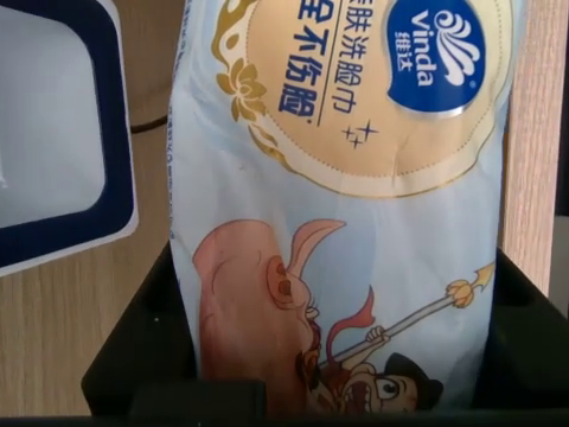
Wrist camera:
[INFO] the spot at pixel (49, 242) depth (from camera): 20.4 centimeters
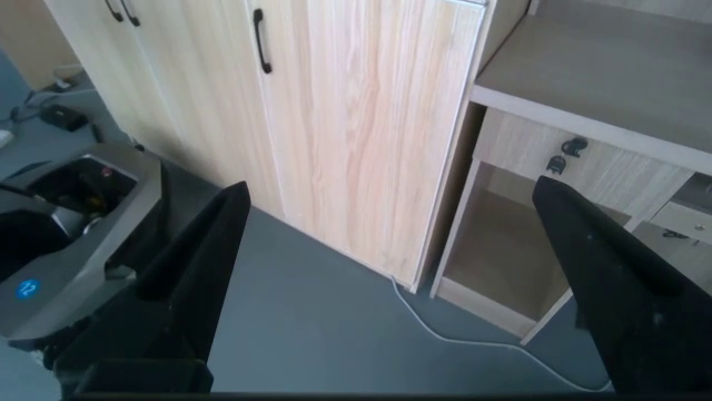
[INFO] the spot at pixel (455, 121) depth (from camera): 59.0 centimeters
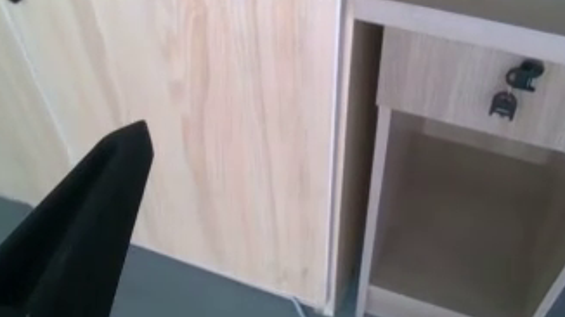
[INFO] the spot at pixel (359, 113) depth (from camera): 66.5 centimeters
